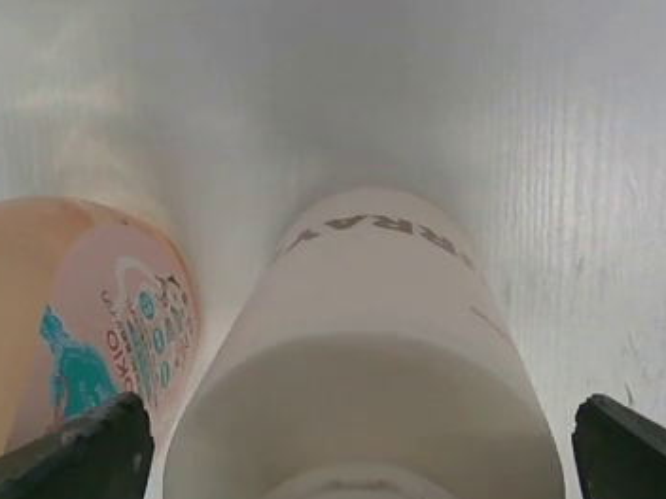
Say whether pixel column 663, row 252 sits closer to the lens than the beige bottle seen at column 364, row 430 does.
Nope
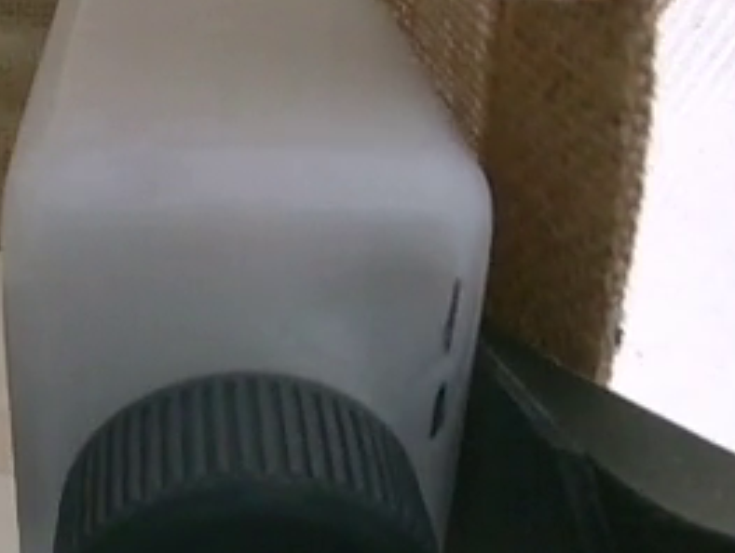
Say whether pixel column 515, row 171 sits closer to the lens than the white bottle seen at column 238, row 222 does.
Nope
